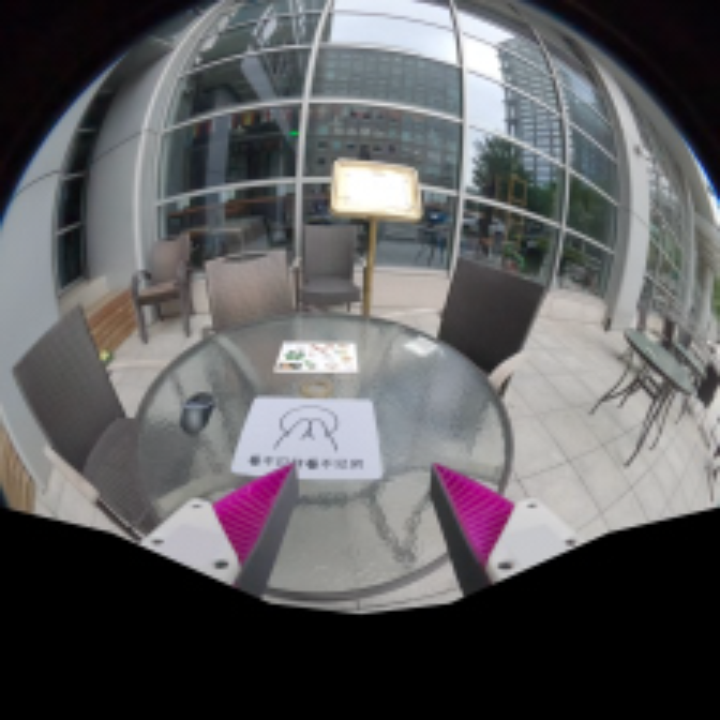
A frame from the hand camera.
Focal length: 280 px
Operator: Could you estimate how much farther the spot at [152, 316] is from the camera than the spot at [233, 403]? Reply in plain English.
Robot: Depth difference is 6.8 ft.
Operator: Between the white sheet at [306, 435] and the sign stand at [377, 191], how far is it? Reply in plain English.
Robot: It comes to 3.8 ft.
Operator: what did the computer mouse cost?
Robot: can't tell from the photo
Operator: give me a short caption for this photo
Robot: Outdoor patio seating beside a glass building
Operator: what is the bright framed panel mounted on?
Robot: a gold-coloured pole
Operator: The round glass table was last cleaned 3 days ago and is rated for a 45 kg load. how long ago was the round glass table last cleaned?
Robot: It was last cleaned 3 days ago.
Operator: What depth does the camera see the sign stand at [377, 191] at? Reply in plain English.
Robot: That's 3.8 ft.
